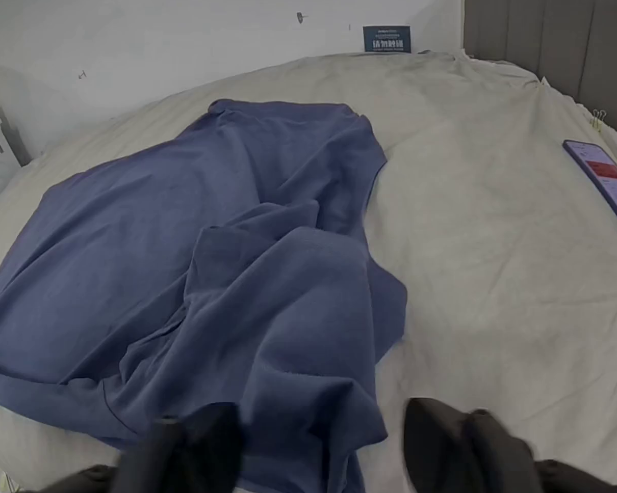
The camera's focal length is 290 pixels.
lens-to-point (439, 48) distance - 89 cm
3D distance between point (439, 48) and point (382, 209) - 108 cm
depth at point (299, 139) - 34 cm
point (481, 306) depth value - 16 cm
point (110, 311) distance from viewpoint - 21 cm
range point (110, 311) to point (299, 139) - 28 cm
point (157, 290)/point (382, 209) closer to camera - point (157, 290)
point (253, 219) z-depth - 22 cm
